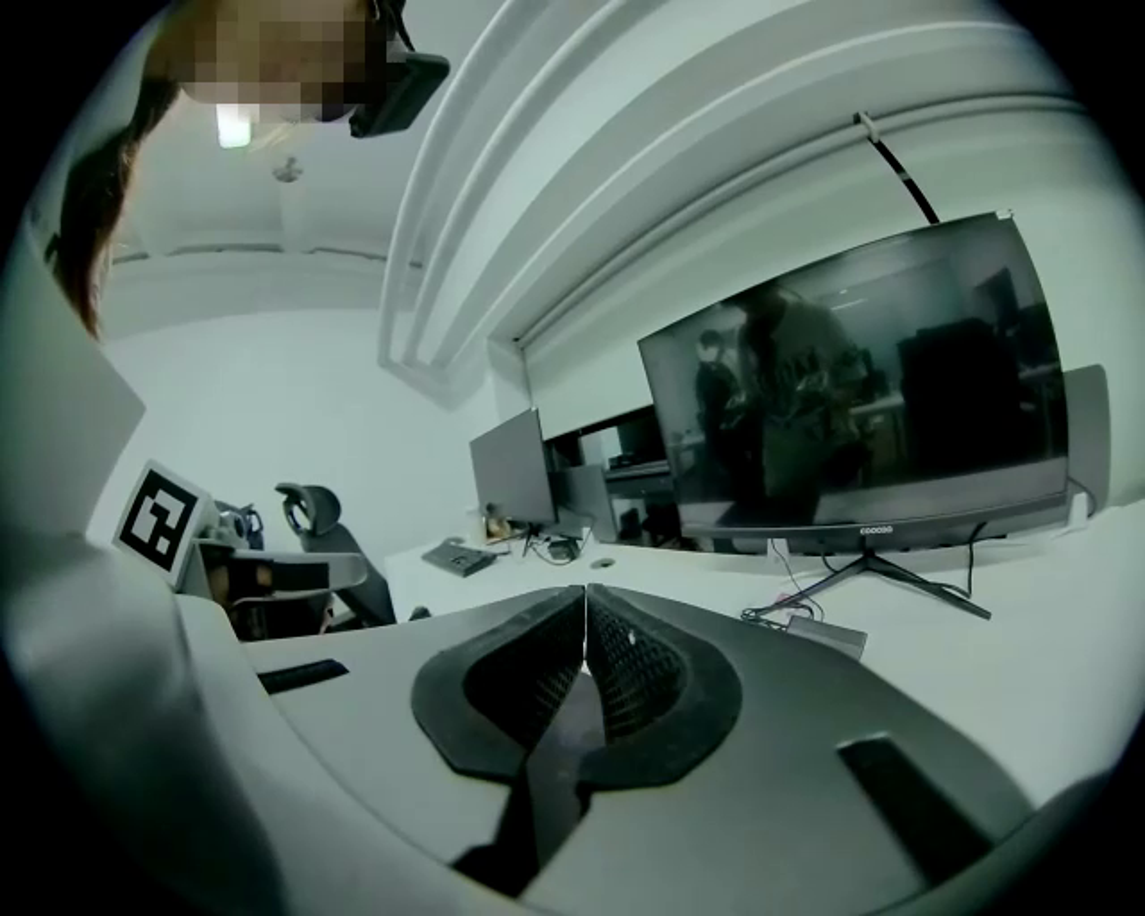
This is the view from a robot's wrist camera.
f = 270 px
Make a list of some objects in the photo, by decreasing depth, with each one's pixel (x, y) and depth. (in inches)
1. gray monitor: [510, 464], 36.3 in
2. gray monitor: [582, 491], 32.1 in
3. black keyboard: [460, 560], 31.6 in
4. black cable: [757, 616], 12.0 in
5. black cable: [800, 600], 11.8 in

